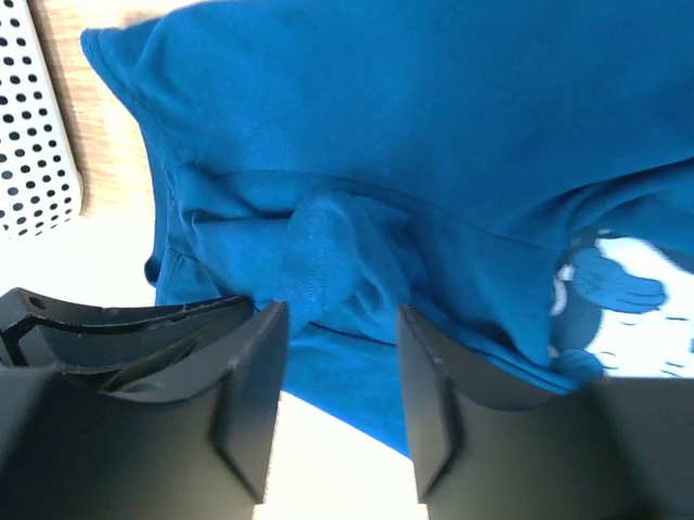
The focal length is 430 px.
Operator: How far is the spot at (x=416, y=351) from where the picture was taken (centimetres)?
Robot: 10.0 centimetres.
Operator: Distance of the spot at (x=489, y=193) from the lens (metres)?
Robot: 0.153 metres.
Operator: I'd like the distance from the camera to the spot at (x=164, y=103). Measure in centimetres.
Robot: 22.5 centimetres.
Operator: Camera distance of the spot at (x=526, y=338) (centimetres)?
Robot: 16.5 centimetres.
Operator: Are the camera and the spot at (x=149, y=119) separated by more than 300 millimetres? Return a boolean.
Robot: False
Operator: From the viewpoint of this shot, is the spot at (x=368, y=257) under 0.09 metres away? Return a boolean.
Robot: False
